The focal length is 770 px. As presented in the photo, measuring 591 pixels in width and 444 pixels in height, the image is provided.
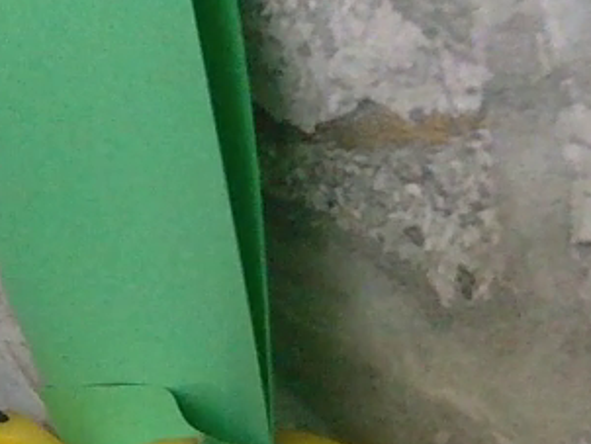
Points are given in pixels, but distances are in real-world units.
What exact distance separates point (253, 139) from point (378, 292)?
2.2 cm

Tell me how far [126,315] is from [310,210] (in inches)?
1.86

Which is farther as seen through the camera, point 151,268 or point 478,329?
point 151,268

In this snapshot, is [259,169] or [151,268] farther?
[151,268]

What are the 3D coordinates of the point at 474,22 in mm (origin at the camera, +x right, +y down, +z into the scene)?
(15, -17, 66)

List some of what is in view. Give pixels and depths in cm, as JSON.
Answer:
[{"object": "sheet", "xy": [67, 63], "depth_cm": 10.7}]

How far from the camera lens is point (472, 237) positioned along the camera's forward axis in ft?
0.243

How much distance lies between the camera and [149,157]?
0.102m

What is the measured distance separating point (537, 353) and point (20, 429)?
0.409 feet

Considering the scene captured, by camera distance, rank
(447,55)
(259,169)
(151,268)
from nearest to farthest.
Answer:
(447,55) < (259,169) < (151,268)

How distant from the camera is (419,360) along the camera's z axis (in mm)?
84

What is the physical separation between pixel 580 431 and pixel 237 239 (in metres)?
0.043

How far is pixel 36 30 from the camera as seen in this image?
110mm

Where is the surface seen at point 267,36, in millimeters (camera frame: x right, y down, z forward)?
(-3, -20, 83)

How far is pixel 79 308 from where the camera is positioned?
133mm

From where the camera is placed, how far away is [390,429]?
0.091 metres

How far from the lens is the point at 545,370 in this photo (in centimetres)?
7.4

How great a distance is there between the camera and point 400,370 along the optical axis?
0.087 m
